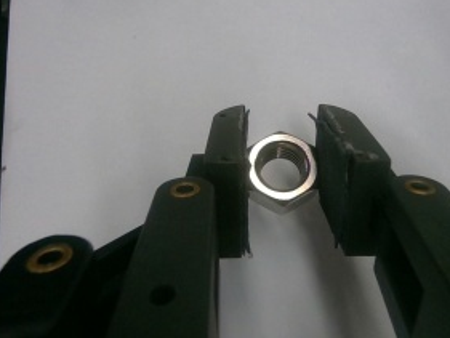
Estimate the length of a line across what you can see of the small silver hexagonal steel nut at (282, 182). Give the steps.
Actual span ≈ 2.3 cm
Opposite edges: (282, 133), (282, 213)
Apparent span = 213 - 133 = 80 px
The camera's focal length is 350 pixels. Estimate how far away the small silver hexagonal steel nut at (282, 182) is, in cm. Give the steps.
Depth = focal length × actual span / apparent span = 350 × 2.3 / 80 = 10.1 cm
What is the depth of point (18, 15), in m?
0.194
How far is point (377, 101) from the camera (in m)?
0.129
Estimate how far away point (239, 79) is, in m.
0.145
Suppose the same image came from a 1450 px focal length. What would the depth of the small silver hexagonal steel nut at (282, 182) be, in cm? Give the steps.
Depth = focal length × actual span / apparent span = 1450 × 2.3 / 80 = 41.7 cm
